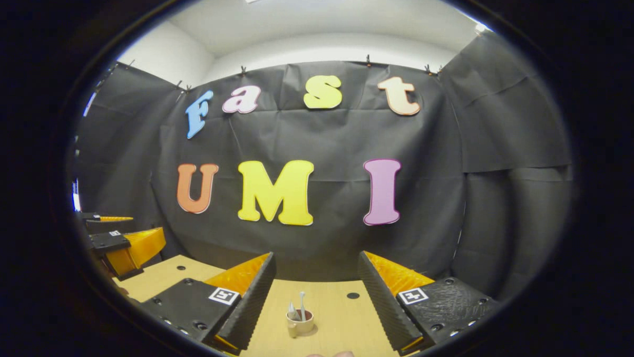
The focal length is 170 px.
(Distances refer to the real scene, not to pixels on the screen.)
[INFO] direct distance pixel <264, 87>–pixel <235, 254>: 102.0 cm
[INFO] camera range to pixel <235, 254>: 65.7 cm
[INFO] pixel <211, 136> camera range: 76.6 cm
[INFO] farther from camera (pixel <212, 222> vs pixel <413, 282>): Pixel <212, 222>
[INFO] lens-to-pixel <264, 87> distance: 82.6 cm
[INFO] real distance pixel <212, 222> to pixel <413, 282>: 85.0 cm
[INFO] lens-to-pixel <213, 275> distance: 56.4 cm
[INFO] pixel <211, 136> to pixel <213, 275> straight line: 80.7 cm
